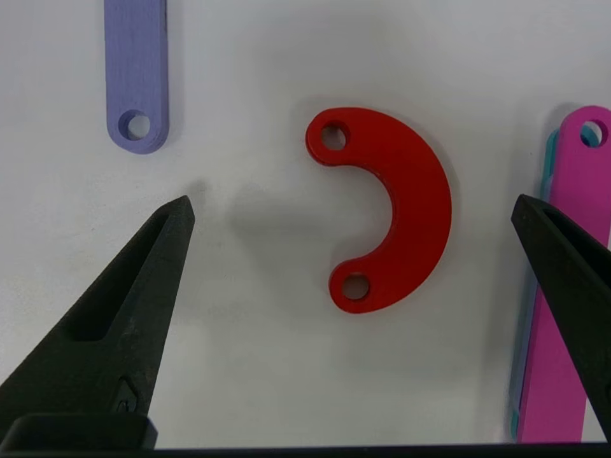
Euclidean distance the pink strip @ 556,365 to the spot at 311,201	9.7 cm
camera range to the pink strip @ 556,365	12.9 cm
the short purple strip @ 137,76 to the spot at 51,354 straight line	9.6 cm
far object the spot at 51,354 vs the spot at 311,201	the spot at 311,201
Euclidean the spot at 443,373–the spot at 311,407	4.7 cm
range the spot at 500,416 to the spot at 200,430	10.4 cm
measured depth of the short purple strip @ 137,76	13.6 cm
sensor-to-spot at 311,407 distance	14.1 cm
